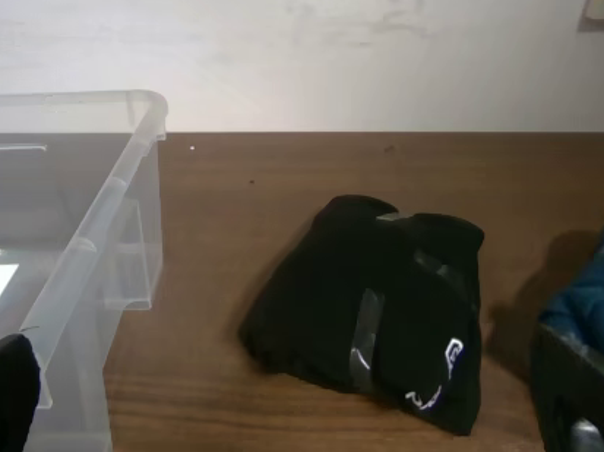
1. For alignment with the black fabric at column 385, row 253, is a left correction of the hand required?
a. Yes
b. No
b
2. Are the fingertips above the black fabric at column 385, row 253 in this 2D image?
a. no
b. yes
a
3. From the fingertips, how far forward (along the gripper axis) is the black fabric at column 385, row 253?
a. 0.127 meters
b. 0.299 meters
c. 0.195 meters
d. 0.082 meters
c
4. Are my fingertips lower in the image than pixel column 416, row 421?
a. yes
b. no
b
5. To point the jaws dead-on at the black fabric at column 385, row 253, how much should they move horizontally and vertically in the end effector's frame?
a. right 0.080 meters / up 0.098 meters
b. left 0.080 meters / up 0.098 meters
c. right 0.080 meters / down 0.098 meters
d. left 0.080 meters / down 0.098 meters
c
